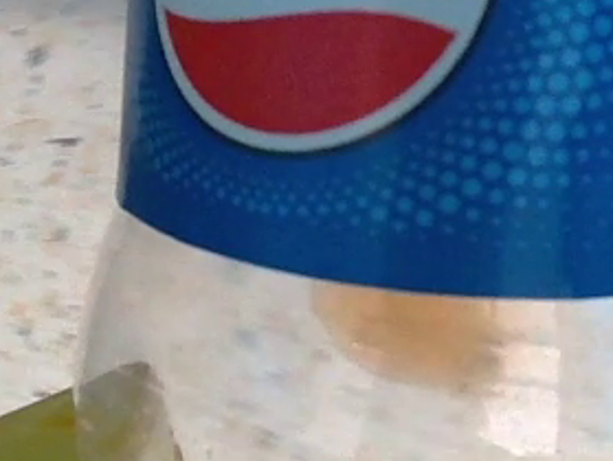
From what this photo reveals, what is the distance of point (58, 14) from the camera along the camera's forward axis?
15.8 cm

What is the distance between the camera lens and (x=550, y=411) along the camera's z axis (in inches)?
2.40

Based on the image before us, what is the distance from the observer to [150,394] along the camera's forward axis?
2.81 inches

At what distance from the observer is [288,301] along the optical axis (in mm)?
62

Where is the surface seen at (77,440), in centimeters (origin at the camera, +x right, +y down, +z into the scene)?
(-2.0, 1.8, 8.2)

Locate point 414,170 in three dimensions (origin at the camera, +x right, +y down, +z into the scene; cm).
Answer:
(0.7, -0.4, 5.8)

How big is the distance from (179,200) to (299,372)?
0.052 feet

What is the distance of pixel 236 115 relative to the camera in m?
0.062

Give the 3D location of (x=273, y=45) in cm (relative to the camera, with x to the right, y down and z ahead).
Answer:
(-0.2, -1.3, 5.9)

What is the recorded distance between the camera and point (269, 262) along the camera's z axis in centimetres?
6.2

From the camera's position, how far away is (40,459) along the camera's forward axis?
0.078m

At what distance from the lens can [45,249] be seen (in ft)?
0.543

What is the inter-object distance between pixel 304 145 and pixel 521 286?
0.059 feet

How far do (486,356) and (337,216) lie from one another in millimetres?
14

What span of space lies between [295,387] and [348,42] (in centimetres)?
2.5

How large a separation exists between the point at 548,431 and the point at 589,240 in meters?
0.014

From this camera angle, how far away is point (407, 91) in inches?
2.24

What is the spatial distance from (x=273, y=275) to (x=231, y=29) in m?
0.018
